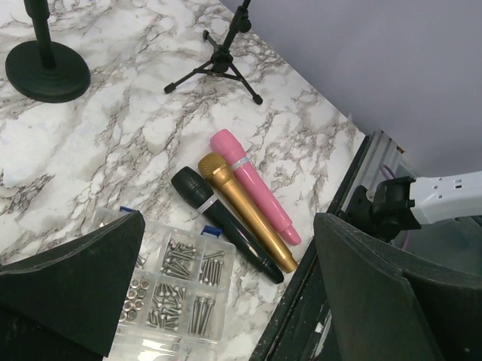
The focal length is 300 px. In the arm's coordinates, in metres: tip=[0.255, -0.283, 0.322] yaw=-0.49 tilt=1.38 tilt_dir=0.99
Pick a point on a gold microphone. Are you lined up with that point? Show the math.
Gold microphone: pixel (215, 169)
Going straight down, the gripper lands at: (148, 293)
Gap right in the image ≈ 0.071 m
Gap up in the image ≈ 0.183 m
Image right, in the arm's axes = (cos(yaw), sin(yaw)) = (cos(-0.49), sin(-0.49)) = (0.882, -0.471)
Image up, in the arm's axes = (-sin(yaw), cos(yaw)) = (0.471, 0.882)
Move = gap right × image right + gap up × image up = 0.071 × (0.882, -0.471) + 0.183 × (0.471, 0.882) = (0.149, 0.128) m
Goal = tip + move = (0.255, -0.283) + (0.149, 0.128) = (0.404, -0.155) m
Length of the move = √(0.149² + 0.128²) = 0.196 m
Lined up (within 0.02 m)? 0.196 ≥ 0.02, so no
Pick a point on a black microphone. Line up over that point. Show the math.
Black microphone: pixel (190, 184)
Going straight down, the gripper lands at: (148, 293)
Gap right in the image ≈ 0.034 m
Gap up in the image ≈ 0.151 m
Image right, in the arm's axes = (cos(yaw), sin(yaw)) = (cos(-0.49), sin(-0.49)) = (0.882, -0.471)
Image up, in the arm's axes = (-sin(yaw), cos(yaw)) = (0.471, 0.882)
Move = gap right × image right + gap up × image up = 0.034 × (0.882, -0.471) + 0.151 × (0.471, 0.882) = (0.101, 0.117) m
Goal = tip + move = (0.255, -0.283) + (0.101, 0.117) = (0.356, -0.166) m
Length of the move = √(0.101² + 0.117²) = 0.155 m
Lined up to begin with (within 0.02 m)? 0.155 ≥ 0.02, so no
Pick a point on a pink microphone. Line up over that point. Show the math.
Pink microphone: pixel (224, 144)
Going straight down, the gripper lands at: (148, 293)
Gap right in the image ≈ 0.086 m
Gap up in the image ≈ 0.236 m
Image right, in the arm's axes = (cos(yaw), sin(yaw)) = (cos(-0.49), sin(-0.49)) = (0.882, -0.471)
Image up, in the arm's axes = (-sin(yaw), cos(yaw)) = (0.471, 0.882)
Move = gap right × image right + gap up × image up = 0.086 × (0.882, -0.471) + 0.236 × (0.471, 0.882) = (0.187, 0.168) m
Goal = tip + move = (0.255, -0.283) + (0.187, 0.168) = (0.442, -0.115) m
Length of the move = √(0.187² + 0.168²) = 0.251 m
Lined up to begin with (within 0.02 m)? 0.251 ≥ 0.02, so no
